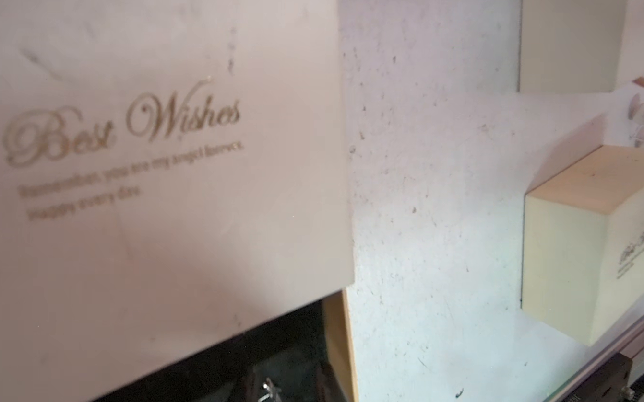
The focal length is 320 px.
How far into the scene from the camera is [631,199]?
17.8 cm

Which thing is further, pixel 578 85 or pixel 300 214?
pixel 578 85

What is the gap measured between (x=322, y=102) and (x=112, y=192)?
0.05 m

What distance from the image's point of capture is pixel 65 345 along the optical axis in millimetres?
56

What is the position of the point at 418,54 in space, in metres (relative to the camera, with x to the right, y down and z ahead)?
(0.036, -0.053, 0.130)

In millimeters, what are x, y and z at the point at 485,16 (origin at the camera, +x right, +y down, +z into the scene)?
(66, -72, 144)

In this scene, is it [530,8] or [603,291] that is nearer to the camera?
[530,8]

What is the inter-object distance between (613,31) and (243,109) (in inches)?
5.77

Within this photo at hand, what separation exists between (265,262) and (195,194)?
0.02m

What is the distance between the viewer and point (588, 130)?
0.700 feet

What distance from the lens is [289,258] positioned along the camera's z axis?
8.0 cm

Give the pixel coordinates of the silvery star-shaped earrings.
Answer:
[271,393]

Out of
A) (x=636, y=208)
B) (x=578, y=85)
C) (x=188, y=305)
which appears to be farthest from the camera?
(x=636, y=208)

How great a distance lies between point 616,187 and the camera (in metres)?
0.19

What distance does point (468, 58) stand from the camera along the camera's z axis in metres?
0.14

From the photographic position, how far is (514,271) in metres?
0.21

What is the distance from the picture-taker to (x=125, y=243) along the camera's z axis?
58mm

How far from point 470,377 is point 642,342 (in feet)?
0.92
